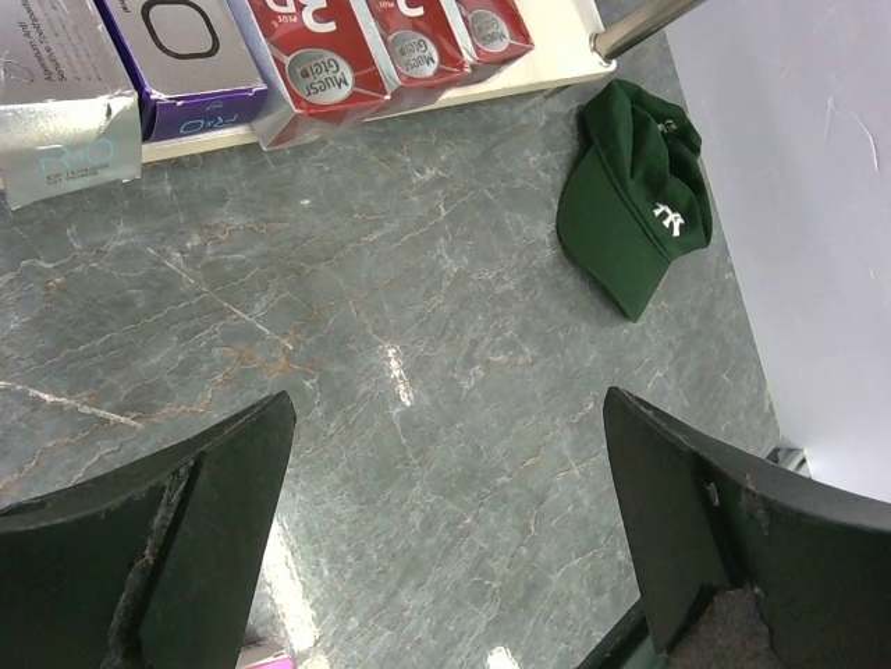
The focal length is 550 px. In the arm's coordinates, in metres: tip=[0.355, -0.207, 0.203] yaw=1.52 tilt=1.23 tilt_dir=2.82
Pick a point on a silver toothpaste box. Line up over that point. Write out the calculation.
Silver toothpaste box: pixel (70, 110)
Going straight down, the gripper lands at: (240, 441)
Offset right in the picture ≈ -0.097 m
Offset up in the picture ≈ 0.099 m
Picture right, in the arm's axes = (cos(yaw), sin(yaw)) = (cos(1.52), sin(1.52)) = (0.051, 0.999)
Picture up, in the arm's axes = (-sin(yaw), cos(yaw)) = (-0.999, 0.051)
Move = offset right × picture right + offset up × picture up = -0.097 × (0.051, 0.999) + 0.099 × (-0.999, 0.051) = (-0.104, -0.092) m
New position = tip + move = (0.355, -0.207) + (-0.104, -0.092) = (0.251, -0.299) m
Length of the move = √((-0.104)² + (-0.092)²) = 0.139 m
Already lined up (within 0.02 m)? 0.139 ≥ 0.02, so no
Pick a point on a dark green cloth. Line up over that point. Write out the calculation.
Dark green cloth: pixel (635, 212)
Going straight down, the gripper lands at: (240, 441)
Offset right in the picture ≈ 0.317 m
Offset up in the picture ≈ 0.213 m
Picture right, in the arm's axes = (cos(yaw), sin(yaw)) = (cos(1.52), sin(1.52)) = (0.051, 0.999)
Picture up, in the arm's axes = (-sin(yaw), cos(yaw)) = (-0.999, 0.051)
Move = offset right × picture right + offset up × picture up = 0.317 × (0.051, 0.999) + 0.213 × (-0.999, 0.051) = (-0.197, 0.328) m
New position = tip + move = (0.355, -0.207) + (-0.197, 0.328) = (0.158, 0.121) m
Length of the move = √((-0.197)² + 0.328²) = 0.383 m
Already lined up (within 0.02 m)? 0.383 ≥ 0.02, so no
